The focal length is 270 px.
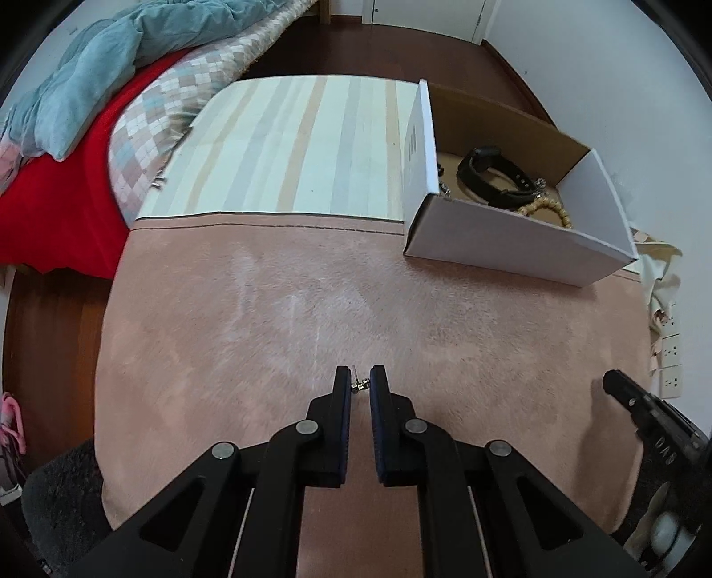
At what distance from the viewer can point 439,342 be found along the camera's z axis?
0.562 feet

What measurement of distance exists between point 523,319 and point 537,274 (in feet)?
0.128

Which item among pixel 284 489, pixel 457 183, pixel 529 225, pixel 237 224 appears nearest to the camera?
pixel 284 489

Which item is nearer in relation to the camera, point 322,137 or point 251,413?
point 251,413

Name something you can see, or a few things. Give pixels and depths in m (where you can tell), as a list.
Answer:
- small silver earring [359,384]
- white box [502,239]: 0.144 m

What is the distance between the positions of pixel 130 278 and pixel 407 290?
0.732 feet

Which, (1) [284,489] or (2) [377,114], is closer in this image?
(1) [284,489]

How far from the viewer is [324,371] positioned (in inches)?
6.38

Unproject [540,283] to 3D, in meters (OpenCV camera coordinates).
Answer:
(0.150, -0.015, 0.188)

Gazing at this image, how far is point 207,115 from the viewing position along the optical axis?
0.224 meters

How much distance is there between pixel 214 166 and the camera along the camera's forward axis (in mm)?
202

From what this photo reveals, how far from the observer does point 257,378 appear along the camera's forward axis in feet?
0.518

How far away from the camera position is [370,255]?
18.5 cm

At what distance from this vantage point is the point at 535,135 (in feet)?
0.551

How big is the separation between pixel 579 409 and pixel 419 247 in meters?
0.194

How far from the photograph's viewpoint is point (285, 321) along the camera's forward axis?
16.9 cm

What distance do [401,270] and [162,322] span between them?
6.97 inches

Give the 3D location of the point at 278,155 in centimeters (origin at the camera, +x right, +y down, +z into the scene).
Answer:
(-6.9, -12.8, 20.7)
